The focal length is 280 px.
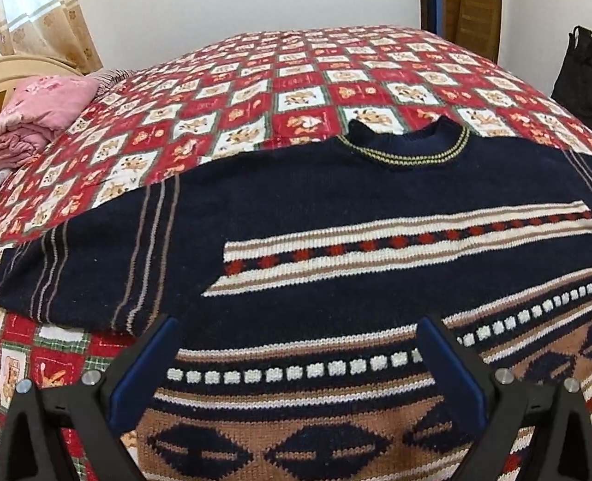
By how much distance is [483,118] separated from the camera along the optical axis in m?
0.34

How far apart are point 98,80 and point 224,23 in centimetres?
106.9

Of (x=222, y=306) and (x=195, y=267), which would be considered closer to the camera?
(x=222, y=306)

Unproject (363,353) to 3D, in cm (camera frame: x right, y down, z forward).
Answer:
(4.0, 6.7, 15.5)

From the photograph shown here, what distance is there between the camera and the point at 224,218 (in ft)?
0.79

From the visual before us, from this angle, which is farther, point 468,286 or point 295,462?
point 468,286

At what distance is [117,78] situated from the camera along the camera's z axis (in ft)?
3.51

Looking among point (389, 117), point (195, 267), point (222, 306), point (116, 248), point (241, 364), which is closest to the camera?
point (241, 364)

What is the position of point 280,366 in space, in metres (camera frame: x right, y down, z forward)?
(-0.009, 0.075, 0.157)

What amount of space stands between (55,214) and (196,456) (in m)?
0.42

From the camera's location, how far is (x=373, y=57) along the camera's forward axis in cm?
58.3

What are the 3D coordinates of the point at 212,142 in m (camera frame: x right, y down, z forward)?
(-0.123, -0.143, 0.383)

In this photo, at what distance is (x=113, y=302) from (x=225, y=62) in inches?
31.84

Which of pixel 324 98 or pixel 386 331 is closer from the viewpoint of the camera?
pixel 386 331

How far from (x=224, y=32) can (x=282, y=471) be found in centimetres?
227.6

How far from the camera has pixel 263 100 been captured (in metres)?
0.44

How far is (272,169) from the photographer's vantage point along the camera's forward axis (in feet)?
0.87

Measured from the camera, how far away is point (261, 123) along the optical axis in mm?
381

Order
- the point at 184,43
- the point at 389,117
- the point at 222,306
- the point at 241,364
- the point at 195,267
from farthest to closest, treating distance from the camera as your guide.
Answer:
the point at 184,43, the point at 389,117, the point at 195,267, the point at 222,306, the point at 241,364

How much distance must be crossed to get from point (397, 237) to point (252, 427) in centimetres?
16.5

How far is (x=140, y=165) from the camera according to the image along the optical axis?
376 millimetres

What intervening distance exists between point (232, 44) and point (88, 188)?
1032 mm

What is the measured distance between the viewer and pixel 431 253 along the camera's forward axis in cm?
19.2
